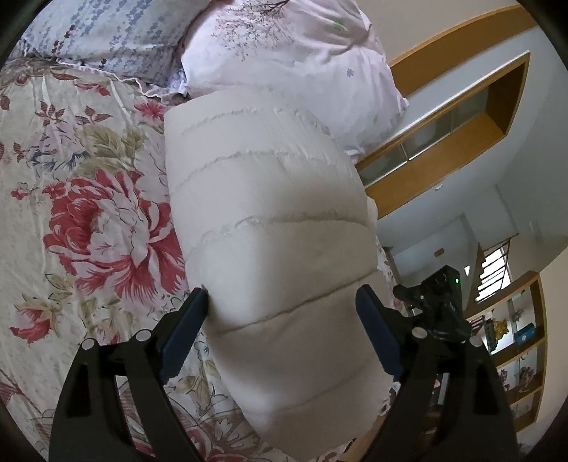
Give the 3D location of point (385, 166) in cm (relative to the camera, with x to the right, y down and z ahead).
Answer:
(83.0, -52.0, 158.7)

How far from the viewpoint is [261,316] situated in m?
0.100

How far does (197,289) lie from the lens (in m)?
0.105

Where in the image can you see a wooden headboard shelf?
(443, 141)

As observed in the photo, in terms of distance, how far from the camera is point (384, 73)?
0.337 m

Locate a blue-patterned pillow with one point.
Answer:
(106,32)

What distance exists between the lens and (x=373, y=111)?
0.384 metres

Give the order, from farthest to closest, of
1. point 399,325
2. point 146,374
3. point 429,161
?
1. point 429,161
2. point 399,325
3. point 146,374

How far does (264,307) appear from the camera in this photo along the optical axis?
101mm

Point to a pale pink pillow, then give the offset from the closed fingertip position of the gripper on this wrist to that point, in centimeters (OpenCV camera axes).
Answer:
[291,46], offset (1.3, -30.7, 10.8)

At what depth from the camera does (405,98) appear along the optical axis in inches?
21.35

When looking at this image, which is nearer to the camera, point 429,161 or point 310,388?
point 310,388

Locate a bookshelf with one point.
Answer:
(514, 337)

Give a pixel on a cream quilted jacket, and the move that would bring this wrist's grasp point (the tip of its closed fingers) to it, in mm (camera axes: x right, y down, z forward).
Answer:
(269, 220), offset (-7, -40, -16)

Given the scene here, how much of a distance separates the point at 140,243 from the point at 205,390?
11.6 cm

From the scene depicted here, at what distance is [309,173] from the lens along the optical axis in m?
0.136

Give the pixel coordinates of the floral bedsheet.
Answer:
(88,213)

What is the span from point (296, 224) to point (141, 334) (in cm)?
9.4

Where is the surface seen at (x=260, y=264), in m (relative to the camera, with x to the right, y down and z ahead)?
(-0.011, 0.016, 0.106)

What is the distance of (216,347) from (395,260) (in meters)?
4.105

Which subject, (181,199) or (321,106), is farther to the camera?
(321,106)

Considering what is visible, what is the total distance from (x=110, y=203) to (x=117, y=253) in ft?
0.136

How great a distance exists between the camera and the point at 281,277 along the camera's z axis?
0.106 metres
